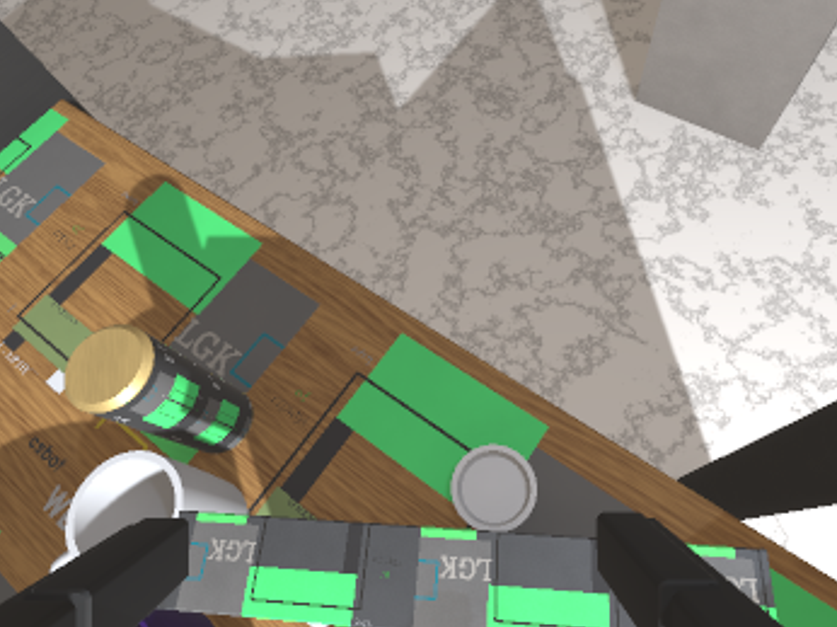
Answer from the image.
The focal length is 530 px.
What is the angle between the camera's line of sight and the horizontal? Approximately 63°
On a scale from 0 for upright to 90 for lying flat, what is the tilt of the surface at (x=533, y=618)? Approximately 90°
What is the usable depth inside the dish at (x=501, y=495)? Approximately 0.008 m
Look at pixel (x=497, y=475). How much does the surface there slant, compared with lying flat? Approximately 0°
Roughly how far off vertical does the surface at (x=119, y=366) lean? Approximately 90°
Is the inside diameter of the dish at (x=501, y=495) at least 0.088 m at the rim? Nope
